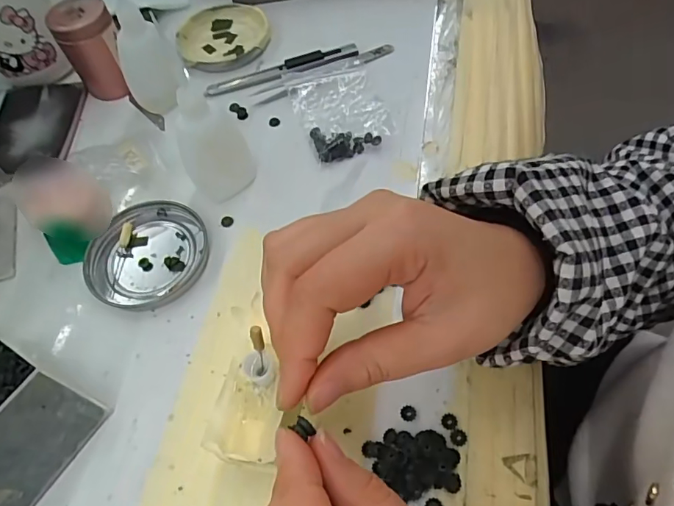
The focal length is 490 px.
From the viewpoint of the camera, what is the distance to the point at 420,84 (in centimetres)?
39.8

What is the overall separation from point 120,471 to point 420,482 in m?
0.157

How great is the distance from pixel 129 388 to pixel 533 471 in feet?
0.732

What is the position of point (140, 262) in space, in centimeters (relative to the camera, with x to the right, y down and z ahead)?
(-12.9, 0.6, 32.2)

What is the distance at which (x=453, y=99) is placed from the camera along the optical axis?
0.370 metres

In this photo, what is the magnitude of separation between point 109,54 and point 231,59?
94mm

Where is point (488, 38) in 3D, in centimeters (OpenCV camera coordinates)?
(12.1, -17.0, 39.2)

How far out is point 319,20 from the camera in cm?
44.2

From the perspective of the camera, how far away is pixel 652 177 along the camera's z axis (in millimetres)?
273

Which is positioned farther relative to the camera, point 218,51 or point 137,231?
point 218,51

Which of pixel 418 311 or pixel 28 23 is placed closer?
pixel 418 311

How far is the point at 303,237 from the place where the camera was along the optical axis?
19.0 centimetres

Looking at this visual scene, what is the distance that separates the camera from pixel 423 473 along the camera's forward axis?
0.238 m

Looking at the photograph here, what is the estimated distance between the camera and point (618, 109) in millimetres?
1718

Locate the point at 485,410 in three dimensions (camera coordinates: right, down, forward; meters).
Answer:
(0.079, 0.083, 0.254)

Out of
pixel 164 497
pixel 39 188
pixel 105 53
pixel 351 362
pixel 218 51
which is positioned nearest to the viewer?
pixel 351 362

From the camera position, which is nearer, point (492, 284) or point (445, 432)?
point (492, 284)

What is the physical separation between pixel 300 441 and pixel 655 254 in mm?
199

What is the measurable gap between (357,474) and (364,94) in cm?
29.7

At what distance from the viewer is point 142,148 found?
0.366m

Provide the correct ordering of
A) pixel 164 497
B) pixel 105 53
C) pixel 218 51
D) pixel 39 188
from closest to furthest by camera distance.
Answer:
pixel 164 497
pixel 39 188
pixel 105 53
pixel 218 51

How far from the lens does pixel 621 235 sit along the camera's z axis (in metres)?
0.229

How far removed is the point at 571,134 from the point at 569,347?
1743mm
